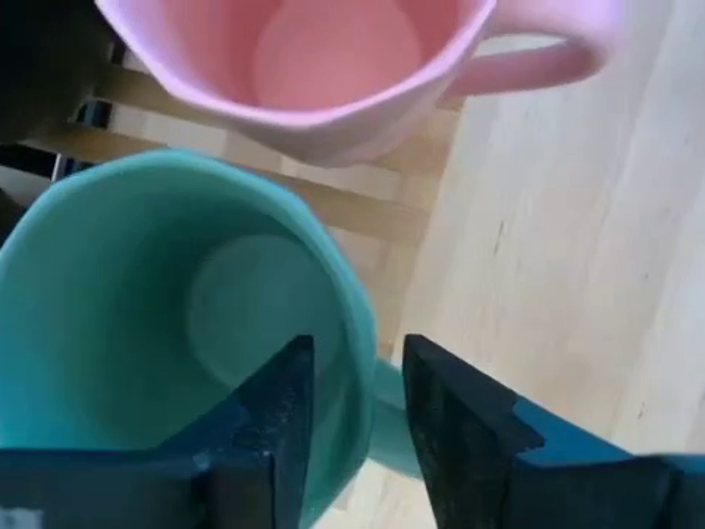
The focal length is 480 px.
> Estimate the camera's range to the spot at 66,49. Measure in m. Format: JSON
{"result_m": 0.148}
> How far is the spot at 293,482 from where the picture was taken? Measure in m. Format: JSON
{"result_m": 0.072}
> whats closer to the camera the spot at 457,371 or the spot at 676,419
Format: JSON
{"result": "spot at 457,371"}
